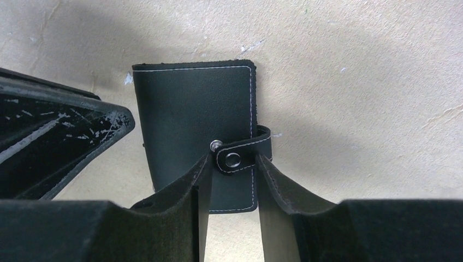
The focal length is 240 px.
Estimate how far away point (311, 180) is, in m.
0.18
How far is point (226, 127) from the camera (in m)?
0.15
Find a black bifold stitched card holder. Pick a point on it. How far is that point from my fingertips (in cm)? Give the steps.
Where the fingertips would meet: pixel (233, 159), depth ≈ 15.0 cm
Black bifold stitched card holder: pixel (196, 95), depth ≈ 14.2 cm
Ahead = object depth - fingertip depth = 14.2 - 15.0 = -0.8 cm
Right of the fingertips ≈ -2.2 cm
Down from the fingertips ≈ -3.9 cm
Distance = √(ahead² + right² + down²) = √((-0.8)² + (-2.2)² + (-3.9)²) = 4.5 cm
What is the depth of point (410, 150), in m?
0.16
